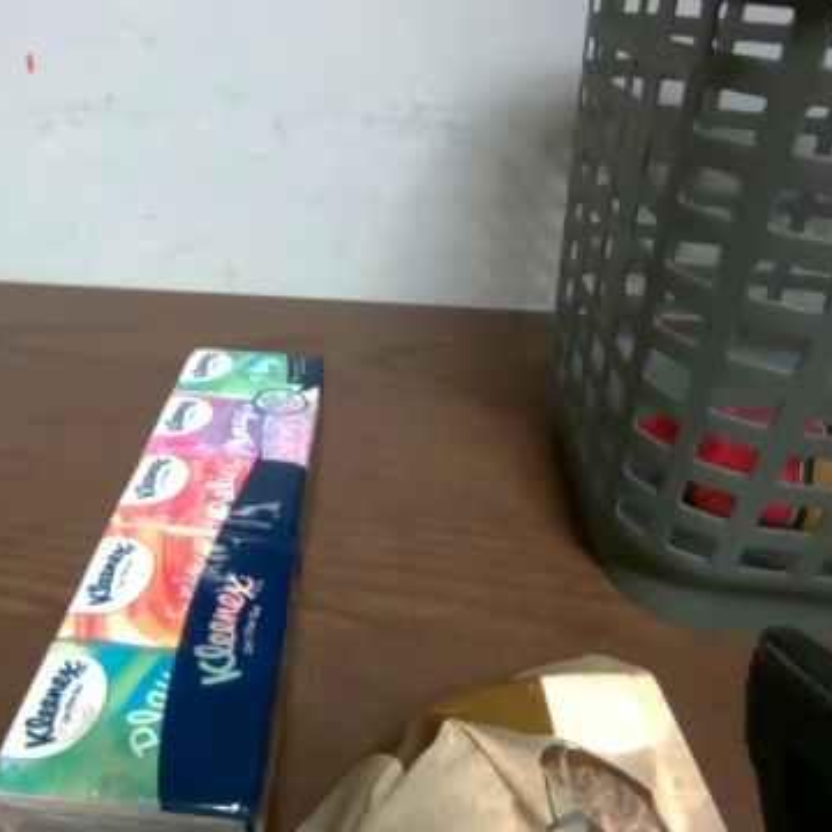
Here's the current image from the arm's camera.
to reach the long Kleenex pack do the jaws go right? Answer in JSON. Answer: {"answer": false}
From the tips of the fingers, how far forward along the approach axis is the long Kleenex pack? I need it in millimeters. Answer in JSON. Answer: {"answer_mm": 76}
